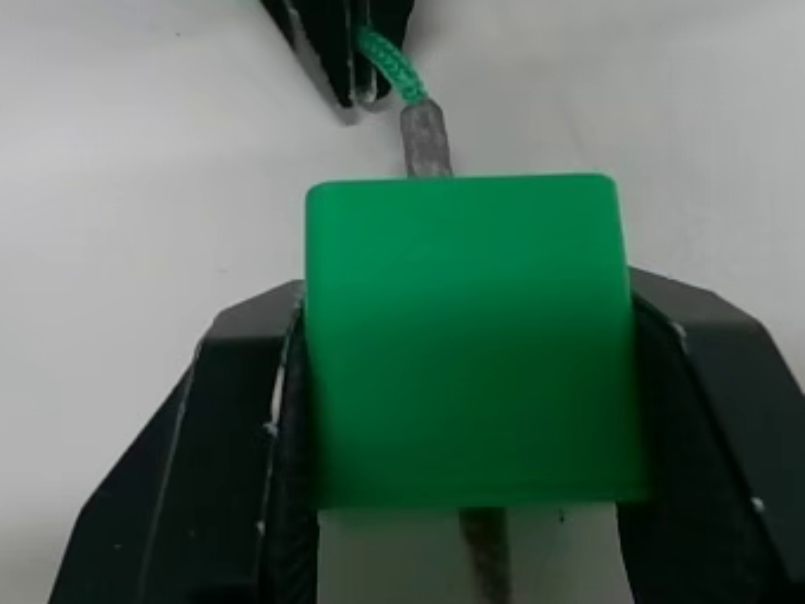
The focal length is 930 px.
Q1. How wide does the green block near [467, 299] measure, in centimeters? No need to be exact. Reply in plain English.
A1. The span of the green block near [467, 299] from edge to edge is 3 cm.

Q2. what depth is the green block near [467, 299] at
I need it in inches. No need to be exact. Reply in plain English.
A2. The green block near [467, 299] appears at a camera distance of 3 in.

